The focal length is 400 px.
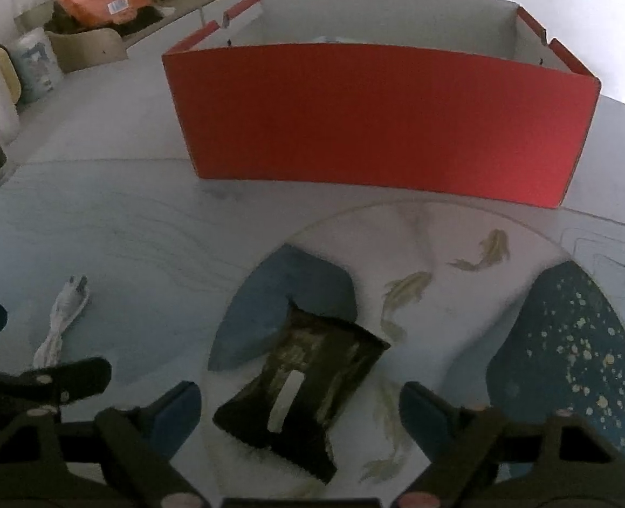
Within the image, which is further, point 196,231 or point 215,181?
point 215,181

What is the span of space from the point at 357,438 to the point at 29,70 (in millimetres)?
776

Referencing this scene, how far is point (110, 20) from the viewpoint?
61.9 cm

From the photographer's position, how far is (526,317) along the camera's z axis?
20.6 cm

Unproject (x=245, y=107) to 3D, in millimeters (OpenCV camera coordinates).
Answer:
(-44, -99, 255)

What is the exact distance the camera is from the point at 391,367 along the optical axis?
193 mm

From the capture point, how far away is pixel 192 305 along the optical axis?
0.23 meters

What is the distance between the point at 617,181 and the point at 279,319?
0.33 metres

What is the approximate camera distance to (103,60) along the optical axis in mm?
632

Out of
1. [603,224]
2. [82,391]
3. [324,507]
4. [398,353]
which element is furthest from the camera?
[603,224]

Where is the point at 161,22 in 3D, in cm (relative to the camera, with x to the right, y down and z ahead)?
(-30.9, -49.4, 70.2)

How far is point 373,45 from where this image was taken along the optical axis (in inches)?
8.10

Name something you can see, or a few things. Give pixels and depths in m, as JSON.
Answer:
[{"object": "dark tissue pack", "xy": [298, 391], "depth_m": 0.156}, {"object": "open red box", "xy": [382, 120], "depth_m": 0.245}]

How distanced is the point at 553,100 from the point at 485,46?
210 millimetres

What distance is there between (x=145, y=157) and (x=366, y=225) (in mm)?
225

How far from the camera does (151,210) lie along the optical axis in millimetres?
295

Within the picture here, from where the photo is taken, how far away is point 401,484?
0.15 metres

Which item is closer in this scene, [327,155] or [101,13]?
[327,155]
